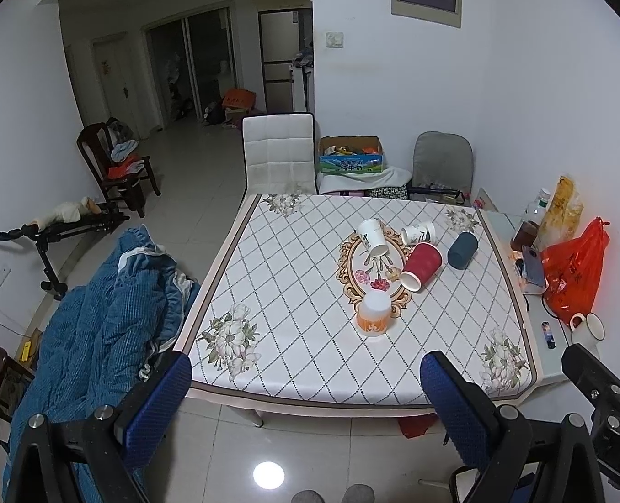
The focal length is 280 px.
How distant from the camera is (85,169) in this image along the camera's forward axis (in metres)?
1.832

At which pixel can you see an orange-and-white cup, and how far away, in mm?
[374,313], 552 mm

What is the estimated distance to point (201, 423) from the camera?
40.99 inches

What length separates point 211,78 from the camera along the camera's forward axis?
3884mm

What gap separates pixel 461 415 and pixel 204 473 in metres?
1.309

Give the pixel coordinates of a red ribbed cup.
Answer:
(421, 265)

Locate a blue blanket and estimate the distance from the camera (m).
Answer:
[97,326], 0.935 m

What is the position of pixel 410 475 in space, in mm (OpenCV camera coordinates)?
(444, 955, 856)

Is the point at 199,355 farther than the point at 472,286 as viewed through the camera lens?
No

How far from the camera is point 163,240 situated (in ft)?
6.692

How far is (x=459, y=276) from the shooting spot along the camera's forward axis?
722 mm

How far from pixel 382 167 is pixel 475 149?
66.2 cm

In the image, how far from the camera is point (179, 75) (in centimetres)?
407.0

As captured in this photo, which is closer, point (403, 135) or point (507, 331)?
point (507, 331)

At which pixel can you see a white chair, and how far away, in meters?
[280,152], 1.552 meters

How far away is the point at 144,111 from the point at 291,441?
534.4 cm

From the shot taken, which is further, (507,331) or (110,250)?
(110,250)

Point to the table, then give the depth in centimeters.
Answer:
[284,371], 54.3 centimeters

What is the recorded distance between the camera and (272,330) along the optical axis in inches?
24.30

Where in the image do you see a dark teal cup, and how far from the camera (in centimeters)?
(462, 249), 72.0 centimeters

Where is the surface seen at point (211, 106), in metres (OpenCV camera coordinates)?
(-1.581, -2.389, 3.905)

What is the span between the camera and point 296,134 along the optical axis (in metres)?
1.497

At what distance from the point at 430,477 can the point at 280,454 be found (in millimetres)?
684
